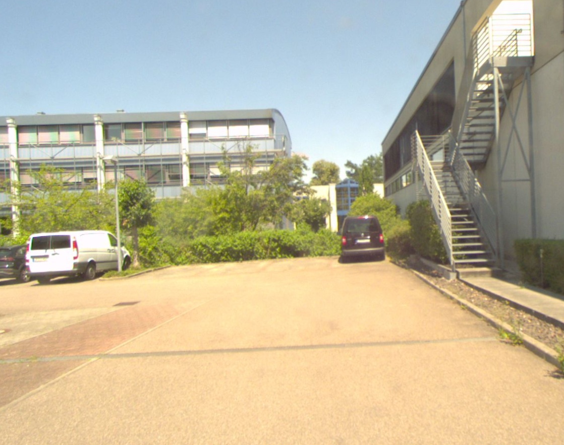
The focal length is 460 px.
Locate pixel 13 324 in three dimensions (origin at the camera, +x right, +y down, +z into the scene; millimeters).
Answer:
(-5737, 2260, 11243)

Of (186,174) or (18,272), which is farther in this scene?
(186,174)

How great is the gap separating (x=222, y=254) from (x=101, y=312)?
1110 centimetres

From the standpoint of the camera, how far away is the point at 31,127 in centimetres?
3621

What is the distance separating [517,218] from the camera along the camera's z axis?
38.0 feet

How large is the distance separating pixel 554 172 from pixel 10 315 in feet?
44.3

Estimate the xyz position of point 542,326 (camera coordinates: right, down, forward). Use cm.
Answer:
(348, 139, 559)

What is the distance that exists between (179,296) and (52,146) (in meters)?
26.9

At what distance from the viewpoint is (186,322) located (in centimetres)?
936

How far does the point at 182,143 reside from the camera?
34705mm

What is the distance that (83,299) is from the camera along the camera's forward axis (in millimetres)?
14347

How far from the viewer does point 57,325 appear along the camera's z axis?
10.5 meters

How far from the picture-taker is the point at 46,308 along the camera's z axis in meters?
13.3

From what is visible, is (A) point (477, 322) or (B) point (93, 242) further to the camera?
(B) point (93, 242)

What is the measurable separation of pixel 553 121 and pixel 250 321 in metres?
7.78

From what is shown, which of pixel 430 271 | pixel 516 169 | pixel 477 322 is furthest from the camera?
pixel 430 271

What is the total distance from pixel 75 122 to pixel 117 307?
26.8 meters

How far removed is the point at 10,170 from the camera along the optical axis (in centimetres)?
3572

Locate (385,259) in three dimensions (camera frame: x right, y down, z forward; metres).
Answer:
(4.23, 1.48, 17.84)

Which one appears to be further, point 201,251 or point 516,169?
point 201,251

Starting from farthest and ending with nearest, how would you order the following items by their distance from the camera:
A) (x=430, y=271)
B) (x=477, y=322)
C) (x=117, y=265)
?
1. (x=117, y=265)
2. (x=430, y=271)
3. (x=477, y=322)

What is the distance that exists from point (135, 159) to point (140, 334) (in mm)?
28568

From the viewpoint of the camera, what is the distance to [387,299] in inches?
389
